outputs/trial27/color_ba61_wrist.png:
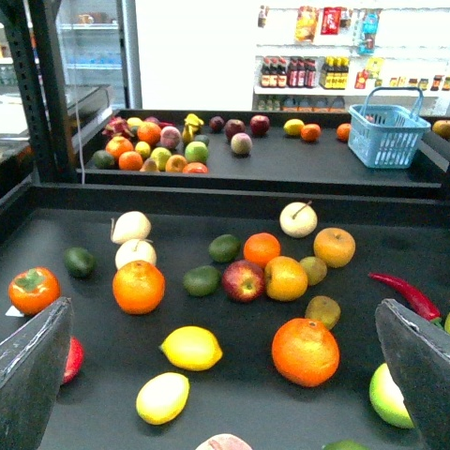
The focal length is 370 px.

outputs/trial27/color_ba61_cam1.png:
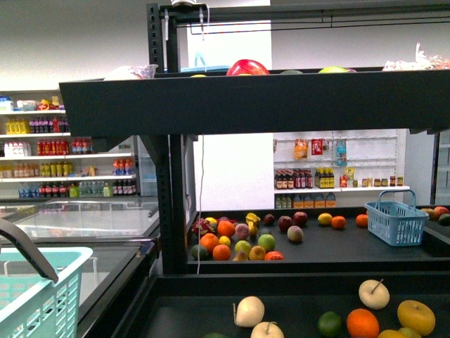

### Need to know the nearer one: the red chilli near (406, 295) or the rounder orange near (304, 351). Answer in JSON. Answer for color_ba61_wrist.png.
{"value": "rounder orange"}

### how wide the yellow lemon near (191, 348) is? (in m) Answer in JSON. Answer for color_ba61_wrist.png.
{"value_m": 0.079}

